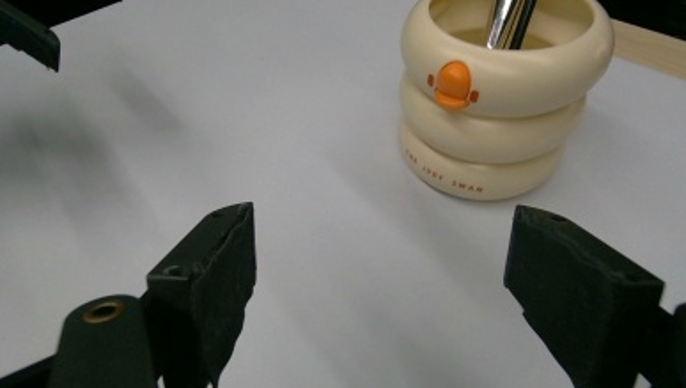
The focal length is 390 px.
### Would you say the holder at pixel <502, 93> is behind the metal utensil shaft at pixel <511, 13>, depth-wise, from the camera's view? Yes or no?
No

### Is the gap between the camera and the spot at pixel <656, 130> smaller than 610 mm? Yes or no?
Yes

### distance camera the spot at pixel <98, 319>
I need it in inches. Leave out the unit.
2.4

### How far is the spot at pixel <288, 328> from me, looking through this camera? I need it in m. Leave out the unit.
0.200

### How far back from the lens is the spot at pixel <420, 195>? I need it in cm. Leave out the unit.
24.2

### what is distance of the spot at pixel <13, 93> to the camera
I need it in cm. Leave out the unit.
37.0

